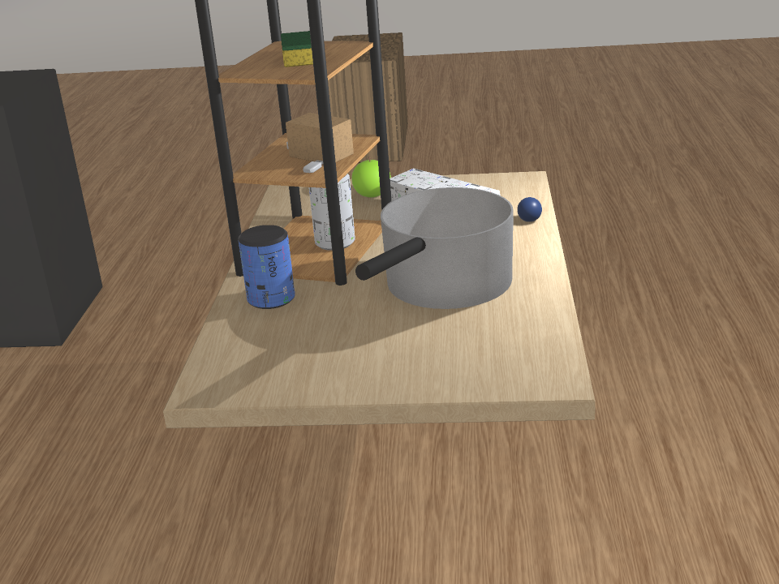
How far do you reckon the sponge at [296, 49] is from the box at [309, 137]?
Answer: 0.15 metres
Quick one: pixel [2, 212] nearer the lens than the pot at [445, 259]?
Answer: no
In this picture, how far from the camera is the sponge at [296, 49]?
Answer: 1.52 metres
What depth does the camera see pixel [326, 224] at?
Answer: 1.66 metres
